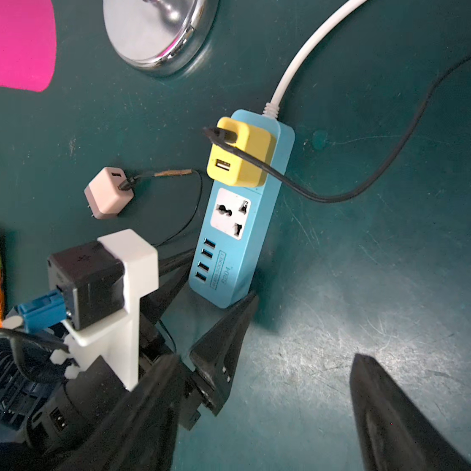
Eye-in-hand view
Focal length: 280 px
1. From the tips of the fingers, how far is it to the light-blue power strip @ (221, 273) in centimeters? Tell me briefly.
Something like 15.6 centimeters.
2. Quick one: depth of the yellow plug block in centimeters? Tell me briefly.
I'd estimate 20.3 centimeters.
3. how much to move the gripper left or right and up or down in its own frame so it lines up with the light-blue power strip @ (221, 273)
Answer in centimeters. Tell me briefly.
You'd move 3.2 centimeters left and 6.7 centimeters down.
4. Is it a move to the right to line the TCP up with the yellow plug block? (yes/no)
No.
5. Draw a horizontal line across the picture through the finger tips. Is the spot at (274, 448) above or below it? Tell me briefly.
The spot at (274, 448) appears below the finger tips in the picture.
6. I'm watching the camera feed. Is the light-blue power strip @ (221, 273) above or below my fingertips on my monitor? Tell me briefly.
The light-blue power strip @ (221, 273) appears above the fingertips in the 2D image.
